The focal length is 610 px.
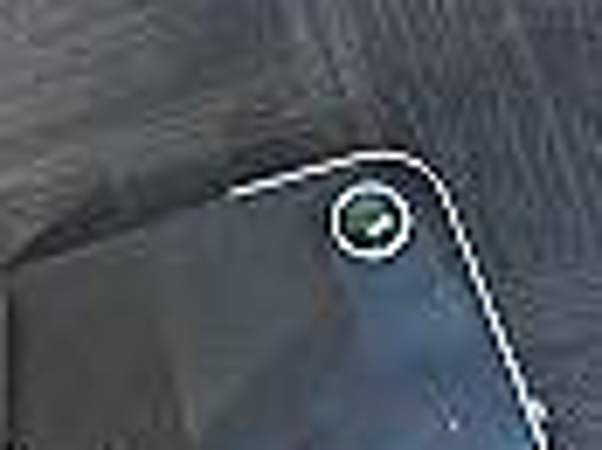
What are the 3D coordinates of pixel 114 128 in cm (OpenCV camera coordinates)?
(-25.3, -13.1, 78.9)

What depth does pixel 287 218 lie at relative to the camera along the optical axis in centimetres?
46.1

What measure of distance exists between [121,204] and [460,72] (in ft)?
1.46

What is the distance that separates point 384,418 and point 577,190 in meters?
0.39

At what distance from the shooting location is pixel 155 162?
2.539ft

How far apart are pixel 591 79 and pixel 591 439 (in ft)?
1.23

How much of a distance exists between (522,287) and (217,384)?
1.248 feet

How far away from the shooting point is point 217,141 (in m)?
0.76

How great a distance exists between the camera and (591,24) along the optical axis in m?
0.70

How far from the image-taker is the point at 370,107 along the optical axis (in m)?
0.74

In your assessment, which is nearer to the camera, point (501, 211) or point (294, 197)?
point (294, 197)

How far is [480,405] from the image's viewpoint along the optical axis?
40.8cm

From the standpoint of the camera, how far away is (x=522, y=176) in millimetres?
697

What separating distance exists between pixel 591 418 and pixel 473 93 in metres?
0.36

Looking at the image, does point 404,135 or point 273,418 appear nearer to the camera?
point 273,418

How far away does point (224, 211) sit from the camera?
1.558 feet

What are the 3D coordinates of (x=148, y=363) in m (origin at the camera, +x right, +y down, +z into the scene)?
(-0.127, 0.115, 0.493)

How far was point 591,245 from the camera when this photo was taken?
677 millimetres

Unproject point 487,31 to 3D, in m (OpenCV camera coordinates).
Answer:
(0.211, -0.223, 0.723)

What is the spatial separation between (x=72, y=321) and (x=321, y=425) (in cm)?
24.6
